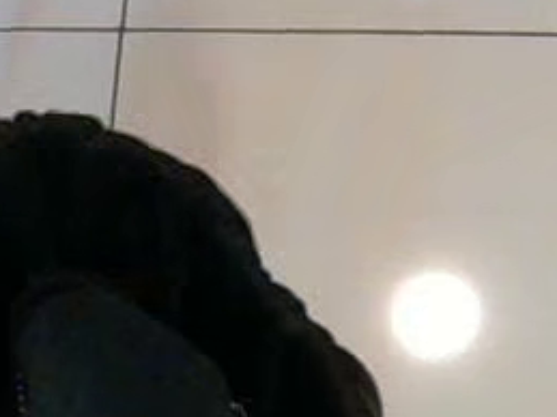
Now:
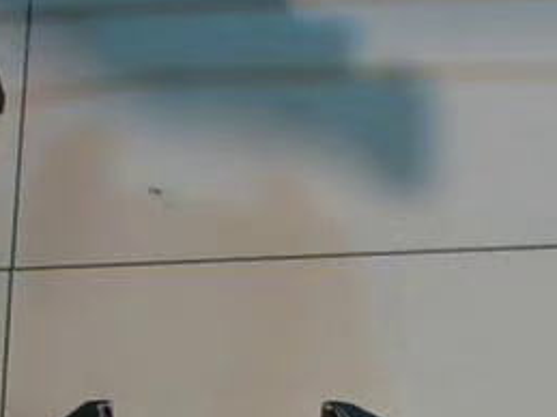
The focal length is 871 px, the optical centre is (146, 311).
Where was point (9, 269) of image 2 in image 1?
[119, 30]
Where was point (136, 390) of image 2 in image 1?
[250, 169]
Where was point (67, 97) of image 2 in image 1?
out of view
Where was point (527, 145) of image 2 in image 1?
out of view
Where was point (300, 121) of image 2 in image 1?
out of view
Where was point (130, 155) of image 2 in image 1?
out of view
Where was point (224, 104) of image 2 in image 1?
out of view
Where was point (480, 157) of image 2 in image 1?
out of view
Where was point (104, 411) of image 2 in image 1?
on the gripper
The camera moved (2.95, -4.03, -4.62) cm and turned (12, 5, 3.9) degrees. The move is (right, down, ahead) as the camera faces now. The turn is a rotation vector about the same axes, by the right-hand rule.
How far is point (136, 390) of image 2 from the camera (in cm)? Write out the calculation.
Same point in image 1: (250, 169)
Lens distortion: small
With the camera's turn undone = (250, 169) rotated by (-12, -5, -3.9) degrees = (169, 349)
Parallax in y = 349 - 390 = -41 px
Pixels from centre = 349 - 311 = 38 px
Depth = (focal length · move down - pixels from centre · move ahead) / parallax = (871 · (-4.03) - 38 · (-4.62)) / (-41) = (-3510.13 - (-175.56)) / (-41) = -3334.57 / (-41) = 81.3 cm
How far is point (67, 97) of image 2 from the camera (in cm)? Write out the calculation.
Same point in image 1: out of view, so can't triangulate
Depth ≈ 91.0 cm
